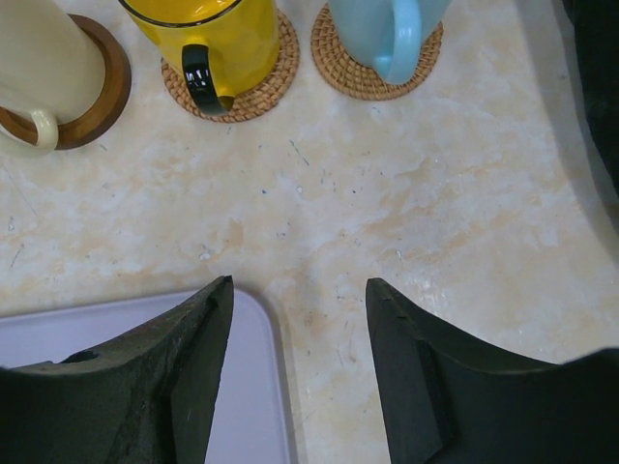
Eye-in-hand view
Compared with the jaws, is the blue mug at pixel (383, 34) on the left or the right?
Right.
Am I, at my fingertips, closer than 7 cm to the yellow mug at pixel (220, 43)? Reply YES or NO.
NO.
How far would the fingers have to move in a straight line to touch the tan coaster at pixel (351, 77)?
19.4 cm.
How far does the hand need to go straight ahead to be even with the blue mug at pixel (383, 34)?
15.5 cm.
